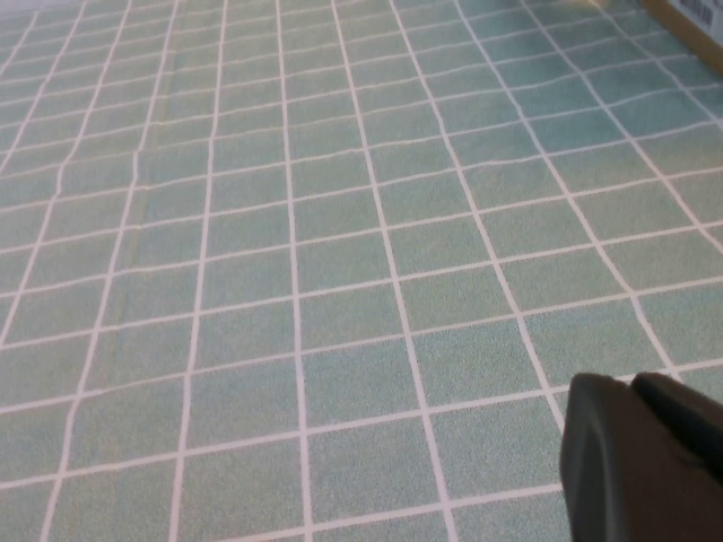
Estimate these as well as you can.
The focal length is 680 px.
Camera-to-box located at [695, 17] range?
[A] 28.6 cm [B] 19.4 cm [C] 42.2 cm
C
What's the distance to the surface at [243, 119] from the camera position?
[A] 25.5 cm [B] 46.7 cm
B
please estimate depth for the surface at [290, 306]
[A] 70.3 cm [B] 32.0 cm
B
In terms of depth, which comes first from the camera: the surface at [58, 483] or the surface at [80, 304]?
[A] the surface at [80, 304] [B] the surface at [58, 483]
B
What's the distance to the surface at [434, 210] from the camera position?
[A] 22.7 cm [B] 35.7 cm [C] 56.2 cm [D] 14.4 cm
B
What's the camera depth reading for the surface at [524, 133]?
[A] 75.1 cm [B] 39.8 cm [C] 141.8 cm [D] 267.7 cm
B
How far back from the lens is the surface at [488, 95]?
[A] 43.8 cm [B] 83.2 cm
A
